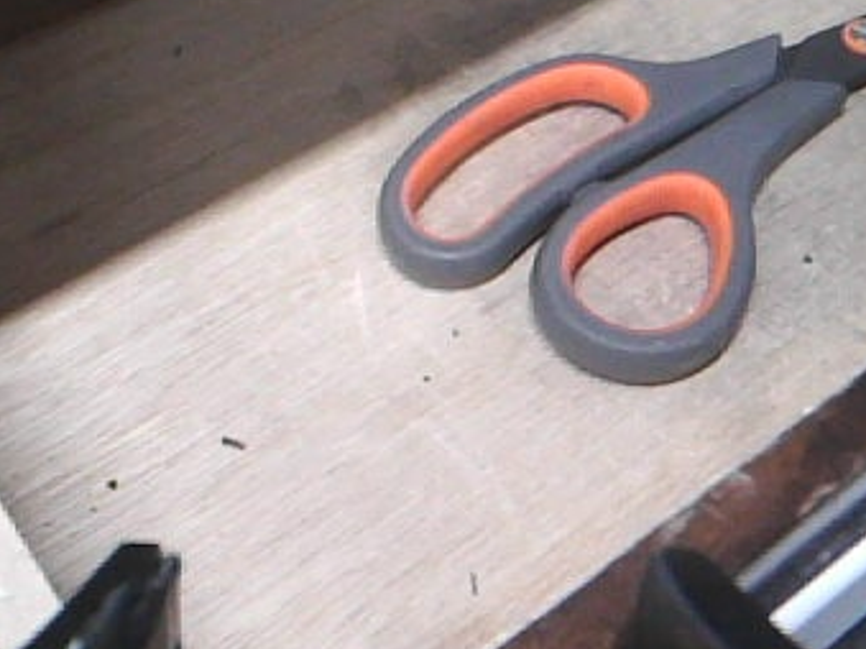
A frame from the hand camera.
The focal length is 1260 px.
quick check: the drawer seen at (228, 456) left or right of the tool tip Left, judging by the image.
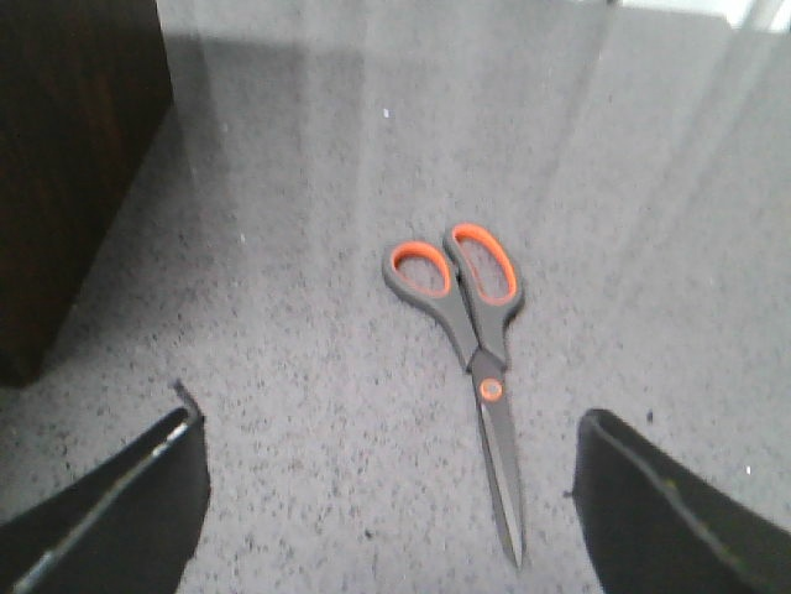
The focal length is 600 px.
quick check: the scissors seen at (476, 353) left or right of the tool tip Right, judging by the image.
